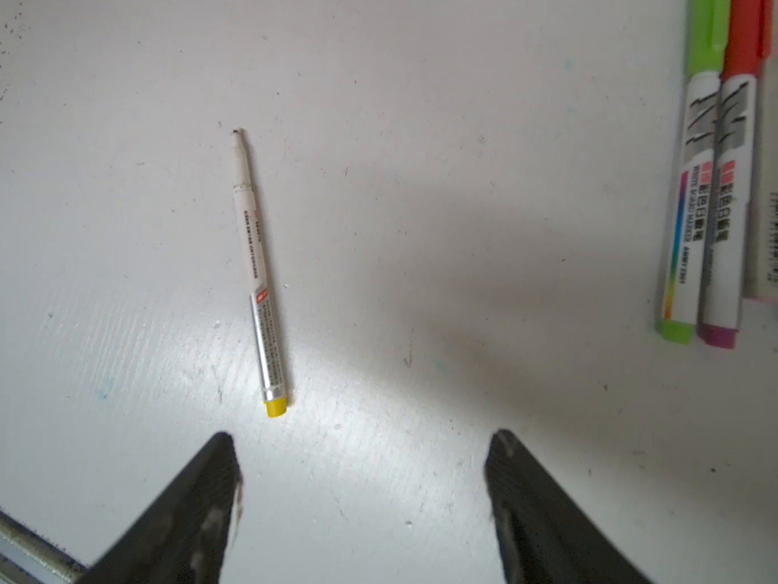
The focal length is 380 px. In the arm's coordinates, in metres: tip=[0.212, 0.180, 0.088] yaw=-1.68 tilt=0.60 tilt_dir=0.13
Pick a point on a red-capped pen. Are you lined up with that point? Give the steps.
Red-capped pen: at (735, 172)
Going straight down, the gripper lands at: (384, 380)
Gap right in the picture ≈ 0.147 m
Gap up in the picture ≈ 0.085 m
Picture right, in the arm's axes = (cos(yaw), sin(yaw)) = (cos(-1.68), sin(-1.68)) = (-0.109, -0.994)
Picture up, in the arm's axes = (-sin(yaw), cos(yaw)) = (0.994, -0.109)
Move = gap right × picture right + gap up × picture up = 0.147 × (-0.109, -0.994) + 0.085 × (0.994, -0.109) = (0.068, -0.155) m
Target = tip + move = (0.212, 0.180) + (0.068, -0.155) = (0.280, 0.025) m
Distance to move = √(0.068² + (-0.155)²) = 0.169 m
Lined up (within 0.02 m)? 0.169 ≥ 0.02, so no
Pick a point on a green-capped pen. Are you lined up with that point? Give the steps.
Green-capped pen: at (698, 155)
Going straight down, the gripper lands at: (384, 380)
Gap right in the picture ≈ 0.132 m
Gap up in the picture ≈ 0.092 m
Picture right, in the arm's axes = (cos(yaw), sin(yaw)) = (cos(-1.68), sin(-1.68)) = (-0.109, -0.994)
Picture up, in the arm's axes = (-sin(yaw), cos(yaw)) = (0.994, -0.109)
Move = gap right × picture right + gap up × picture up = 0.132 × (-0.109, -0.994) + 0.092 × (0.994, -0.109) = (0.077, -0.141) m
Target = tip + move = (0.212, 0.180) + (0.077, -0.141) = (0.289, 0.039) m
Distance to move = √(0.077² + (-0.141)²) = 0.161 m
Lined up (within 0.02 m)? 0.161 ≥ 0.02, so no
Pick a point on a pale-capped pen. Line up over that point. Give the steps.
Pale-capped pen: at (777, 172)
Going straight down, the gripper lands at: (384, 380)
Gap right in the picture ≈ 0.162 m
Gap up in the picture ≈ 0.085 m
Picture right, in the arm's axes = (cos(yaw), sin(yaw)) = (cos(-1.68), sin(-1.68)) = (-0.109, -0.994)
Picture up, in the arm's axes = (-sin(yaw), cos(yaw)) = (0.994, -0.109)
Move = gap right × picture right + gap up × picture up = 0.162 × (-0.109, -0.994) + 0.085 × (0.994, -0.109) = (0.067, -0.170) m
Target = tip + move = (0.212, 0.180) + (0.067, -0.170) = (0.279, 0.010) m
Distance to move = √(0.067² + (-0.170)²) = 0.183 m
Already lined up (within 0.02 m)? 0.183 ≥ 0.02, so no
